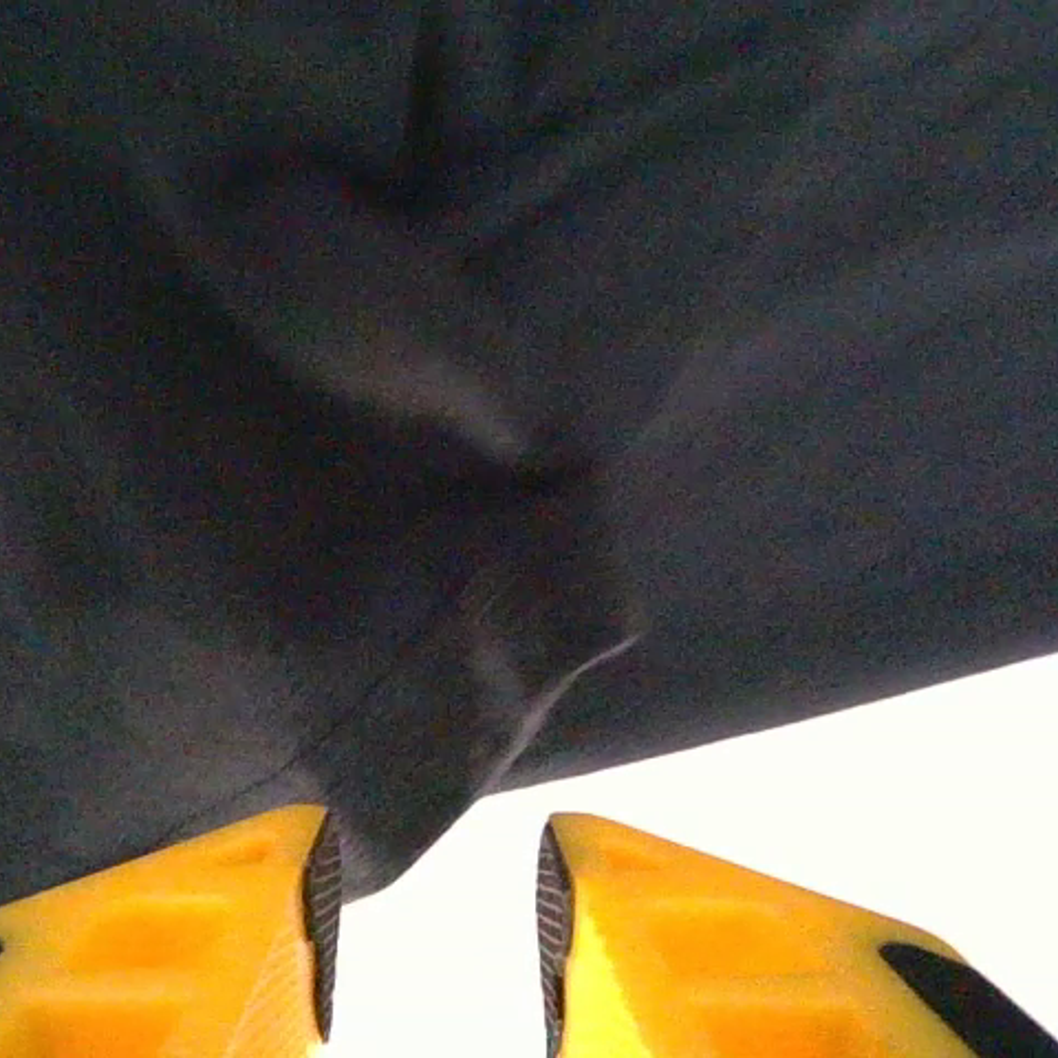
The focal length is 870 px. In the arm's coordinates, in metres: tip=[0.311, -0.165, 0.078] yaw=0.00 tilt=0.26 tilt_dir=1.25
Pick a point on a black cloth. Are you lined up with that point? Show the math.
Black cloth: at (126, 567)
Where the gripper would land: (413, 676)
Offset right in the image ≈ -0.046 m
Offset up in the image ≈ 0.020 m
Image right, in the arm's axes = (cos(yaw), sin(yaw)) = (cos(0.00), sin(0.00)) = (1.000, 0.000)
Image up, in the arm's axes = (-sin(yaw), cos(yaw)) = (0.000, 1.000)
Move = offset right · image right + offset up · image up = -0.046 · (1.000, 0.000) + 0.020 · (0.000, 1.000) = (-0.046, 0.020) m
New position = tip + move = (0.311, -0.165) + (-0.046, 0.020) = (0.265, -0.145) m
Distance to move = √((-0.046)² + 0.020²) = 0.050 m
Lined up (within 0.02 m)? 0.050 ≥ 0.02, so no
